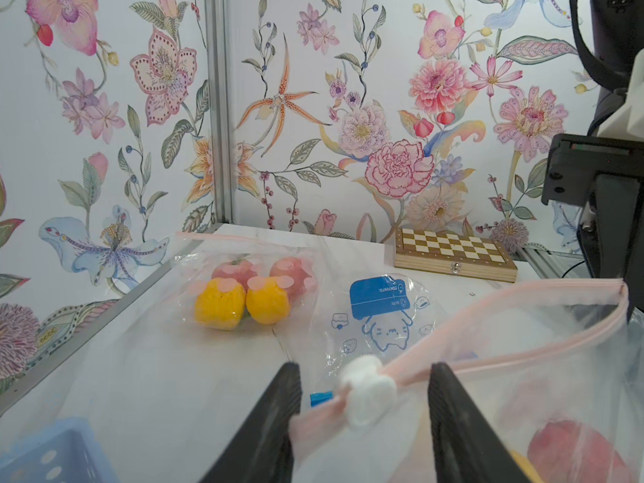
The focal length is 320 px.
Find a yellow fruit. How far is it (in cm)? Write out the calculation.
Location: (221, 300)
Opposite edges: (196, 299), (244, 306)
Size in pixels = sqrt((244 - 196)^2 + (306 - 299)^2) = 49 px
Real size ≈ 6.3 cm
Depth = focal length * real size / size in pixels = 320 * 6.3 / 49 = 41.1 cm
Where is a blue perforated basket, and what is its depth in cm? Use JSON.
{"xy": [55, 464], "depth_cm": 23.3}
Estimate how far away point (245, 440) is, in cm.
6.6
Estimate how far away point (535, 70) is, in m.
0.675
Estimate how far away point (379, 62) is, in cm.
69.4
